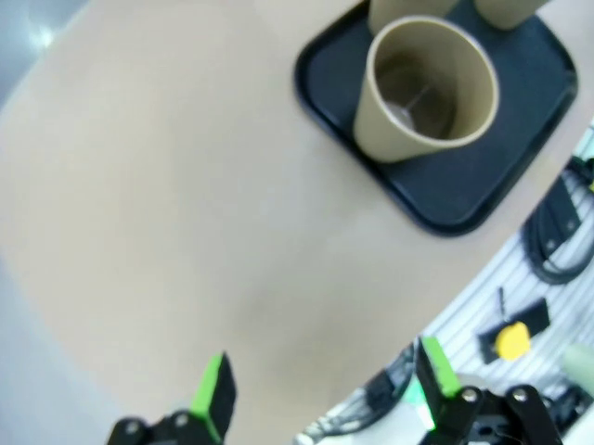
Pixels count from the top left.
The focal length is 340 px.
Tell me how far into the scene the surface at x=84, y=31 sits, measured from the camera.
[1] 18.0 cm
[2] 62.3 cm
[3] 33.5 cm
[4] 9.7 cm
[3]
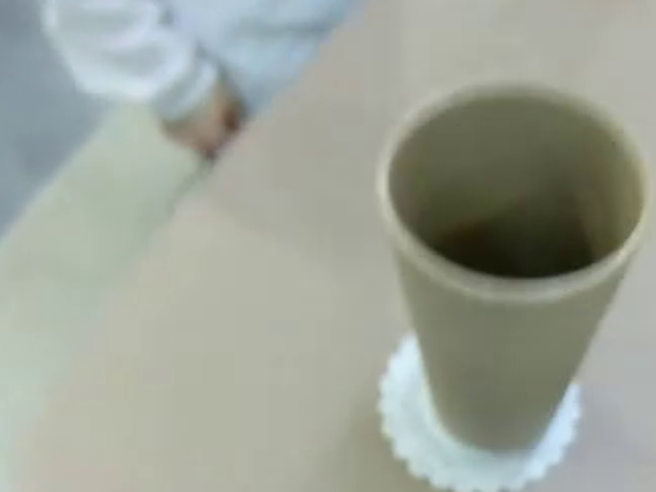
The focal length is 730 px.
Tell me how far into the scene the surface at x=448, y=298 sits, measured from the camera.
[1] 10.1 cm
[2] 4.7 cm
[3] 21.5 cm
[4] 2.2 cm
[3]
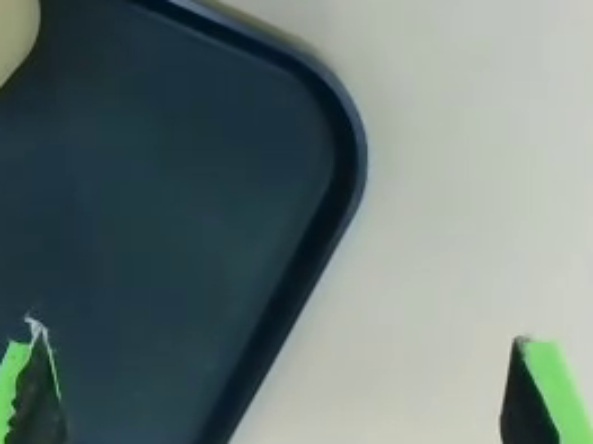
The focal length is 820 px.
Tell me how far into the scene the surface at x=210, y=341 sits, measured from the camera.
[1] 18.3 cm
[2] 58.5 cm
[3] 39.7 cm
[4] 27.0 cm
[3]
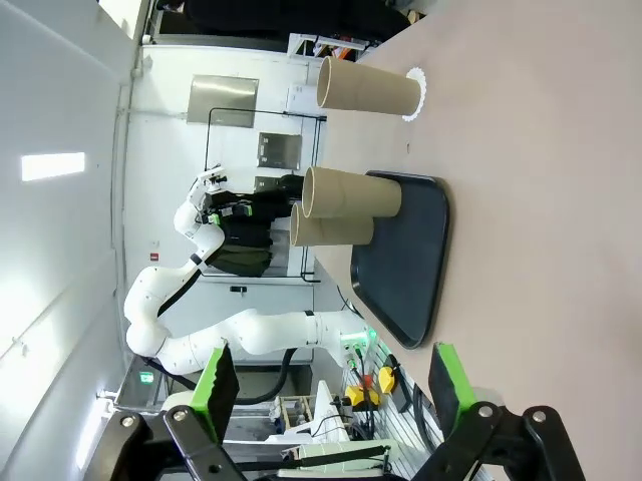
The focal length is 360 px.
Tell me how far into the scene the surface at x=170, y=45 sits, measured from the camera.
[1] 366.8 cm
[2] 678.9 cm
[1]
